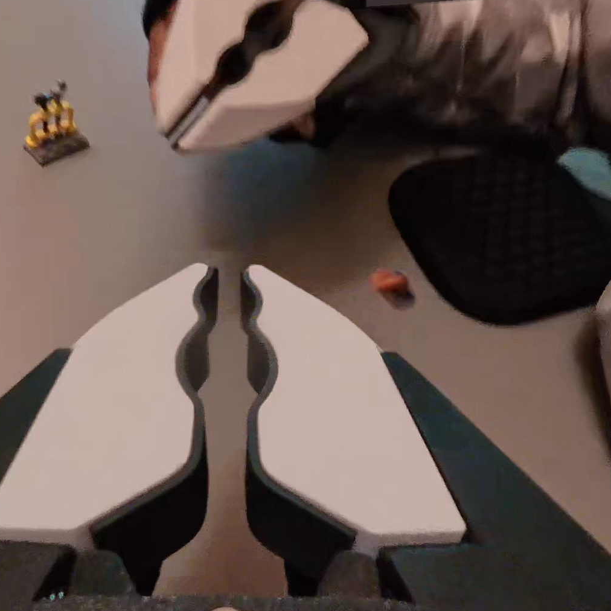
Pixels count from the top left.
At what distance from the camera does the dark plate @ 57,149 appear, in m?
I'd estimate 0.249 m.
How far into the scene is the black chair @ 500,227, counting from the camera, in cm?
Roughly 34.7 cm.
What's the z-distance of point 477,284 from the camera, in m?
Roughly 0.314 m from the viewpoint.
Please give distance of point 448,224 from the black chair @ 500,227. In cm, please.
They're about 4.1 cm apart.
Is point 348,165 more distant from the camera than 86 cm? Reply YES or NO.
NO.
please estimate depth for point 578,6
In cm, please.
The camera is 35.2 cm from point 578,6.
